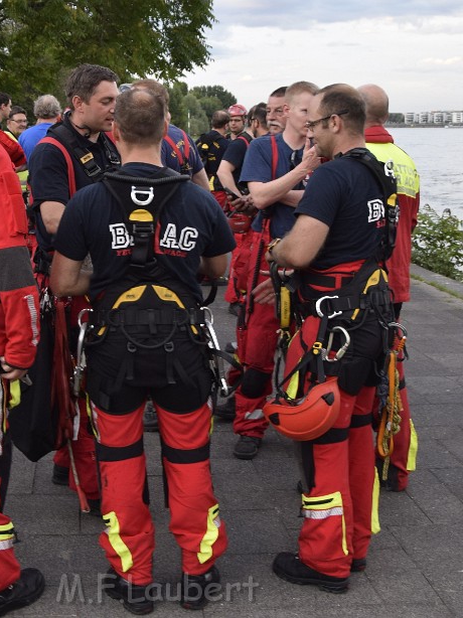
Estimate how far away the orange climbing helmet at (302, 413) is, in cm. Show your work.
Edges: (267, 420), (340, 392)
Actual span ≈ 31.6 cm
Span in pixels = √((340 − 267)² + (420 − 392)²) = 78 px
Focal length ≈ 830 px
Depth = focal length × actual span / span in pixels = 830 × 31.6 / 78 = 336.3 cm
